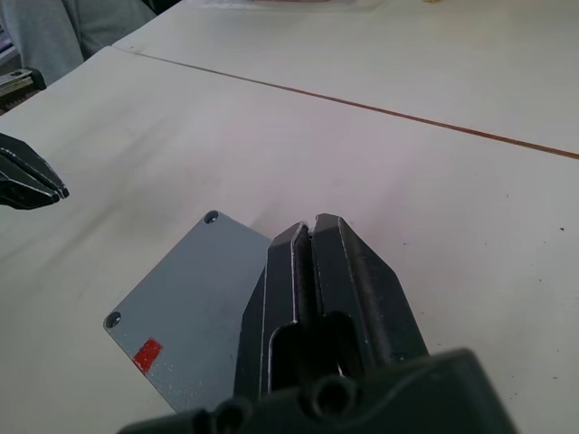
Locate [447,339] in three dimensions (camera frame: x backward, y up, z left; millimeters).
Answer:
(-154, -55, -69)

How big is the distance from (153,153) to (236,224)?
6.36 inches

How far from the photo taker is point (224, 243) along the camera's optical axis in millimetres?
136

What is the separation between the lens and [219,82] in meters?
0.329

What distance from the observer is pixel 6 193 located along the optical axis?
0.163 m

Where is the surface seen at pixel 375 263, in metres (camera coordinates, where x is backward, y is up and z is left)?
(-0.072, -0.010, -0.017)

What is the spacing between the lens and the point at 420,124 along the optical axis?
0.835 feet

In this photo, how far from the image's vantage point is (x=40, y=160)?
0.563ft

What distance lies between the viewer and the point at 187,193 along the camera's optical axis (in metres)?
0.232

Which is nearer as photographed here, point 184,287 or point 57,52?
point 184,287

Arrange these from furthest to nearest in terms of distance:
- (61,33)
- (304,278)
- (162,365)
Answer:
(61,33) > (162,365) > (304,278)

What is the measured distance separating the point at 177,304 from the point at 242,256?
0.028 metres

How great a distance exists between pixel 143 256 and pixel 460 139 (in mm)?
218

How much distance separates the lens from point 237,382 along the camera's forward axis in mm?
61

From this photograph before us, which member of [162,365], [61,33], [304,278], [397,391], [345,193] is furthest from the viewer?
[61,33]

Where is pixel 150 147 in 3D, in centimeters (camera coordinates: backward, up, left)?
(-27.6, 5.2, 11.0)

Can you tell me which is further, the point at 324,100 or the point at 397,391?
the point at 324,100

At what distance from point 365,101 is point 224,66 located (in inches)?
6.03

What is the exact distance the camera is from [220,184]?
0.764 feet

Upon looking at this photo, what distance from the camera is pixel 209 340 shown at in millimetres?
110

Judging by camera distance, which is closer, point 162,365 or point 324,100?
point 162,365

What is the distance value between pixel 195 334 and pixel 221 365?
13 mm

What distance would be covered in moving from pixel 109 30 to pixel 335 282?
39.01 inches
